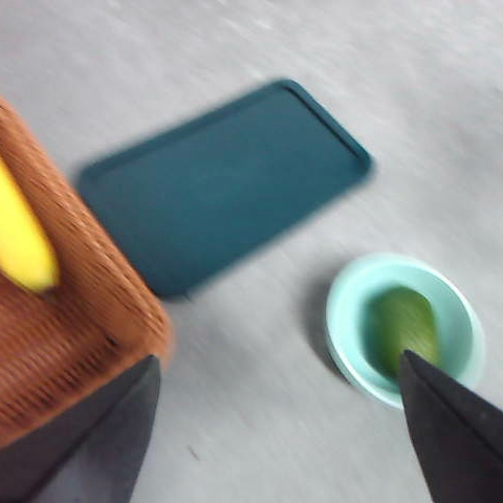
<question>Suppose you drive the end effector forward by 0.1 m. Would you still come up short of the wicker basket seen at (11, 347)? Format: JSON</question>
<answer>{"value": true}</answer>
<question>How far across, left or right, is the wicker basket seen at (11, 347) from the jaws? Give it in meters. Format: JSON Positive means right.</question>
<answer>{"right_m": -0.197}</answer>
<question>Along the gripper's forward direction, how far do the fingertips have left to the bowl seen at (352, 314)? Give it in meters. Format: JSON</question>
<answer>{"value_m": 0.260}</answer>
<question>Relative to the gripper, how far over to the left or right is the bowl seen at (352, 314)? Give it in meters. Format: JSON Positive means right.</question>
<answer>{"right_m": 0.060}</answer>
